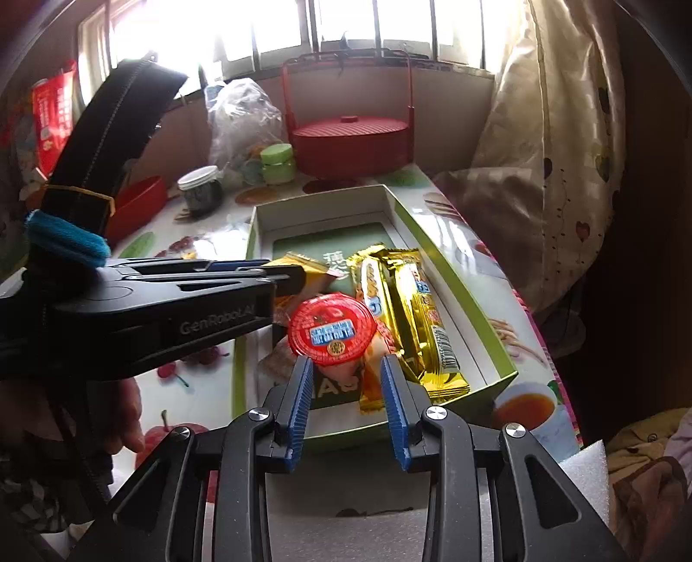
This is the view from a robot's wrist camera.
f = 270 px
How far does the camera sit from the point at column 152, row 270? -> 11.7 cm
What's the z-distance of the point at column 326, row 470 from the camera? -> 12.3 cm
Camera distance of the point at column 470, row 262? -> 23.0 cm
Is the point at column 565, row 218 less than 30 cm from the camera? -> No
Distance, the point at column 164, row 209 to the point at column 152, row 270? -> 42.4 cm
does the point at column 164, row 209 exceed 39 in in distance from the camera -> No
